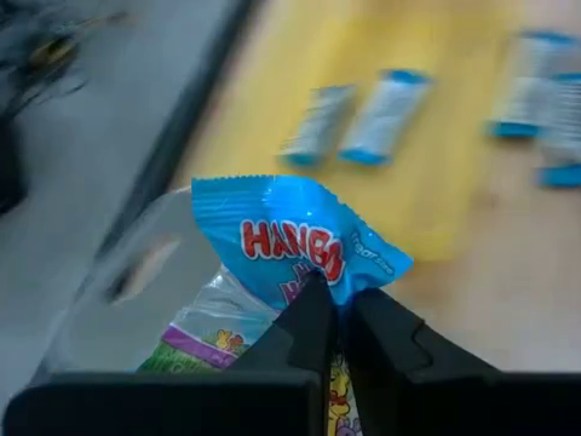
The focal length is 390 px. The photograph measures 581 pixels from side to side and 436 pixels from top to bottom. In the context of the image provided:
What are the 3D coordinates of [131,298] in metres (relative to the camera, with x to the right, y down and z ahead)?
(-0.112, 0.057, 0.279)

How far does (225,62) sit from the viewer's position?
425 millimetres

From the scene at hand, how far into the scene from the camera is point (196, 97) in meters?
0.40

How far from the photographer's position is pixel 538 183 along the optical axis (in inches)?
9.96

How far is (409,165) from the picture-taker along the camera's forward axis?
0.969 ft

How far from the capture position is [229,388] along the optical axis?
3.5 centimetres

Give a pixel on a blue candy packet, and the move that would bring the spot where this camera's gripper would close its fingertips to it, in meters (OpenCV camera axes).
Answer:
(292,242), offset (-0.013, -0.013, -0.002)

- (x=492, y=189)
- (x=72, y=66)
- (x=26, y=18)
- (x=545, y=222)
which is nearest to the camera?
(x=545, y=222)

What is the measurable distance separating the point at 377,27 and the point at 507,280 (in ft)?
0.86

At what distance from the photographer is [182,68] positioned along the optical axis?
2.03 m

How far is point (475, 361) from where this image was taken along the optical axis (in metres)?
0.06

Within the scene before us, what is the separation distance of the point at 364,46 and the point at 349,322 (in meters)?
0.34

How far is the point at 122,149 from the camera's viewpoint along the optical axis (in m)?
1.94

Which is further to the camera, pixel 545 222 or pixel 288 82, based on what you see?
pixel 288 82

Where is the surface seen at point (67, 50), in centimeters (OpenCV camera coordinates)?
(-147.7, -110.9, 262.2)

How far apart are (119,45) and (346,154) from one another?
2563 mm

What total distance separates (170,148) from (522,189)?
30.6cm

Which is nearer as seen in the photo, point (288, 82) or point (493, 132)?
point (493, 132)
